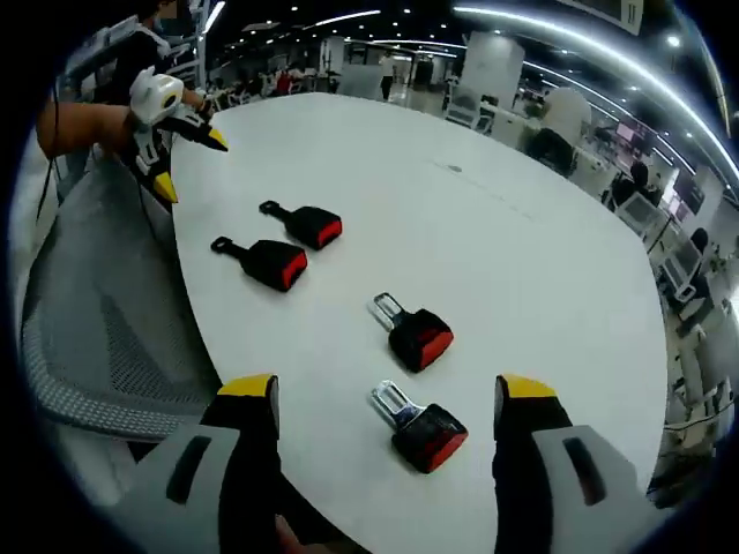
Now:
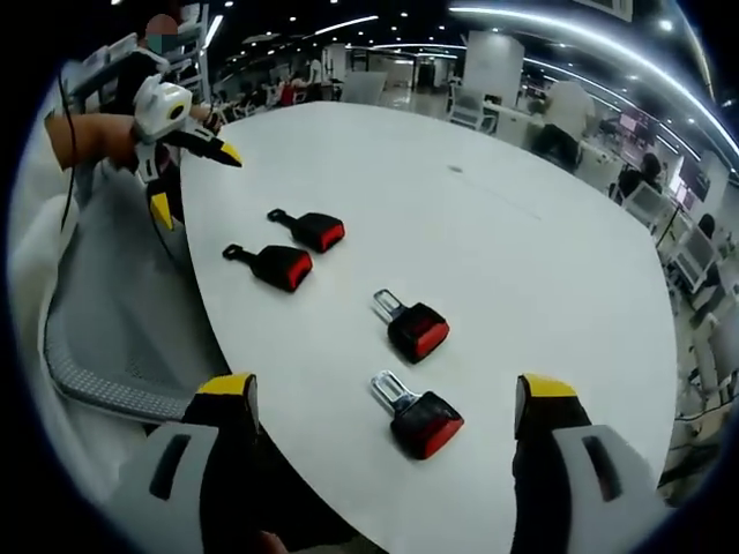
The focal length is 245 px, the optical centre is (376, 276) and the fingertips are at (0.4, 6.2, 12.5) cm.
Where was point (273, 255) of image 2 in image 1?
[265, 251]
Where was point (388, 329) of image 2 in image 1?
[389, 336]
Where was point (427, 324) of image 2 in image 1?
[432, 333]
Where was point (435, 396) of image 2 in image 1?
[440, 408]
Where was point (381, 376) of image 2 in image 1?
[382, 387]
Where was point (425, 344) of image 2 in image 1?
[429, 353]
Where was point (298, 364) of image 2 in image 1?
[289, 369]
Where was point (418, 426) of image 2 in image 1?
[422, 440]
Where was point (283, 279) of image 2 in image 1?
[276, 278]
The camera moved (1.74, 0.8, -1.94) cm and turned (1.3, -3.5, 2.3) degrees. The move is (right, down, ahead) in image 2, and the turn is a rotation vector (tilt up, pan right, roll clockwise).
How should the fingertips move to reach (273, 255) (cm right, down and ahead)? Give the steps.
In image 1: (265, 251)
Lens distortion: small
Corrected for the turn = (265, 251) rotated by (-1.3, 3.5, -2.3) degrees = (282, 261)
Disparity in x = 282 - 273 = 9 px, too small to triangulate
Estimated depth ≈ 29.8 cm
Right of the camera ≈ -13.4 cm
Down from the camera ≈ -2.7 cm
Offset = (right, down, depth) - fingertips = (-13.4, -2.7, 29.8) - (0.4, 6.2, 12.5) = (-13.8, -8.9, 17.3) cm
Would the fingertips close on that exact spot? no
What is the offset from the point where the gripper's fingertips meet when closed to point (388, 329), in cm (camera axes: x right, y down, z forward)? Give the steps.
In image 1: (389, 336)
Lens distortion: small
Corrected for the turn = (389, 336) rotated by (-1.3, 3.5, -2.3) degrees = (407, 341)
Disparity in x = 407 - 388 = 19 px
Pixels from centre = 407 - 376 = 31 px
Depth = (focal length · move right - pixels from centre · move ahead) / disparity = (245 · 1.74 - 31 · (-1.94)) / 19 = (426.3 - (-60.14)) / 19 = 486.44 / 19 = 25.6 cm
Right of the camera = (x - centre x) · depth / focal length = (388 - 376) · 25.6 / 245 = 1.3 cm
Down from the camera = (y - centre y) · depth / focal length = (329 - 276) · 25.6 / 245 = 5.5 cm
Offset = (right, down, depth) - fingertips = (1.3, 5.5, 25.6) - (0.4, 6.2, 12.5) = (0.9, -0.7, 13.1) cm
Would the fingertips close on that exact spot? no
